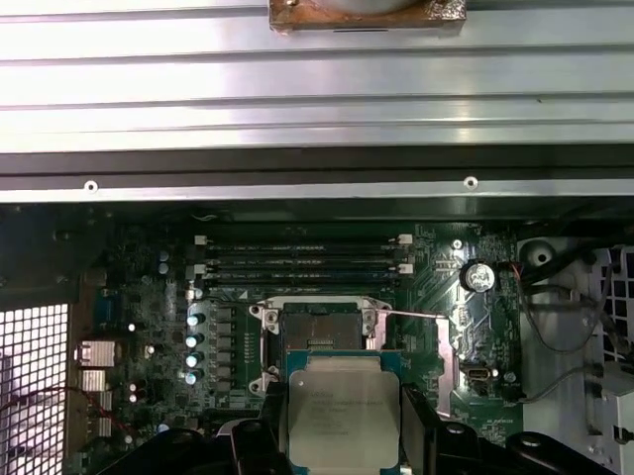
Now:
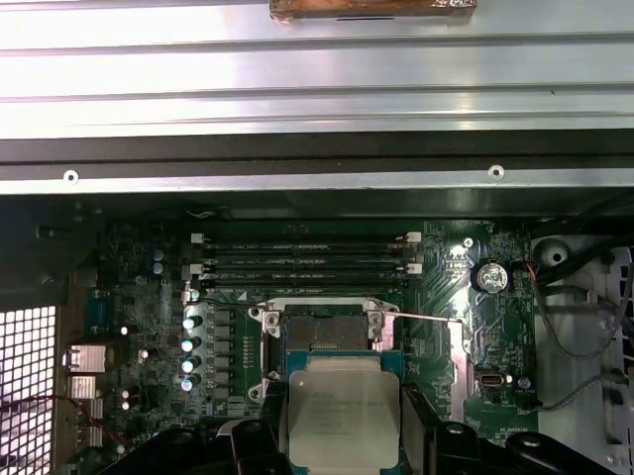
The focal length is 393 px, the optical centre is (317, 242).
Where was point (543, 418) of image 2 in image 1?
[528, 409]
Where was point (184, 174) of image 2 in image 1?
[192, 184]
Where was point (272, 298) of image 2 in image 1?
[272, 296]
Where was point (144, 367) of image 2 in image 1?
[150, 362]
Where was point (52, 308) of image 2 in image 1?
[65, 305]
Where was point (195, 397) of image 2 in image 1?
[199, 390]
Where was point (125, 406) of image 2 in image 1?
[132, 398]
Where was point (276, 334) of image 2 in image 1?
[275, 331]
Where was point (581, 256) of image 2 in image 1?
[565, 257]
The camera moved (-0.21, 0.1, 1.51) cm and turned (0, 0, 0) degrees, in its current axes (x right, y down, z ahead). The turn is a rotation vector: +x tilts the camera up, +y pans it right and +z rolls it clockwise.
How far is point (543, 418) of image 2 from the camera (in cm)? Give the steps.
Match in image 1: (528, 409)
Lens distortion: small
Without the rotation = (528, 409) rotated by (0, 0, 0) degrees = (528, 409)
Parallax in x = 528 - 543 = -15 px
Pixels from centre = 528 - 317 = 211 px
Depth = (focal length * move right - pixels from centre * move ahead) / parallax = (393 * (-0.21) - 211 * 1.51) / (-15) = (-82.53 - 318.61) / (-15) = -401.14 / (-15) = 26.7 cm
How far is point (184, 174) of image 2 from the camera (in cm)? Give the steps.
Match in image 1: (192, 184)
Lens distortion: small
Without the rotation = (192, 184) rotated by (0, 0, 0) degrees = (192, 184)
Parallax in y = 184 - 174 = 10 px
Pixels from centre = 184 - 242 = -58 px
Depth = (focal length * move down - pixels from centre * move ahead) / parallax = (393 * 0.1 - (-58) * 1.51) / 10 = (39.3 - (-87.58)) / 10 = 126.88 / 10 = 12.7 cm
